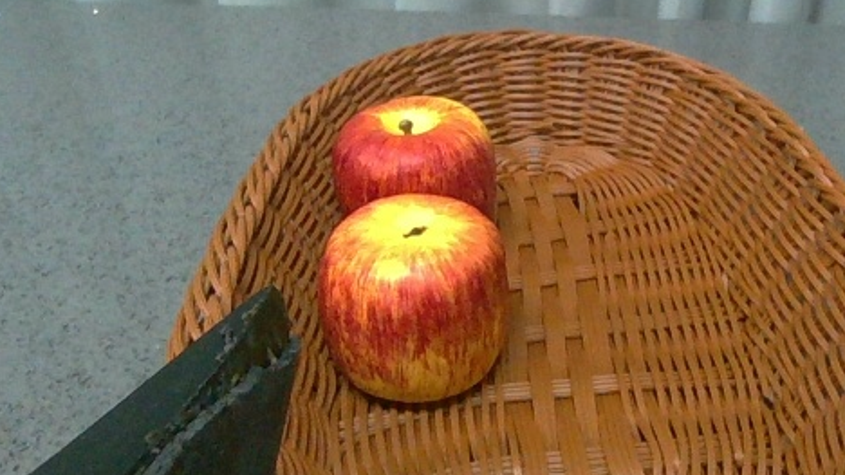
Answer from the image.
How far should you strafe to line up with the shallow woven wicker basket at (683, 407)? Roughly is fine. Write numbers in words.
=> Right by five centimetres.
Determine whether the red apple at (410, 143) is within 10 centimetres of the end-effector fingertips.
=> No.
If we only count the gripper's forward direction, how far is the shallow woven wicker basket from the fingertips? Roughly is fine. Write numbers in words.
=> Ten centimetres.
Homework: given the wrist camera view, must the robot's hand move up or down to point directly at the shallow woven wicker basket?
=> Down.
